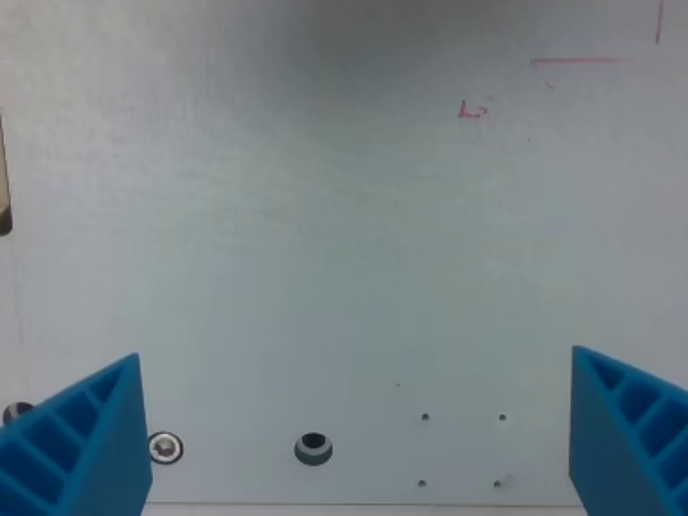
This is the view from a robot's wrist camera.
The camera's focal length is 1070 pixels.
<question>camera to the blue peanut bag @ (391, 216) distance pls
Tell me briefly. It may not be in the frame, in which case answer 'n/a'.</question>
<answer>n/a</answer>
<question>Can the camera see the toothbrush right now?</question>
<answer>No</answer>
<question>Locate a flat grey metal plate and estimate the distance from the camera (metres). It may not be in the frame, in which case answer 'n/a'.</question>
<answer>(342, 129), 0.433 m</answer>
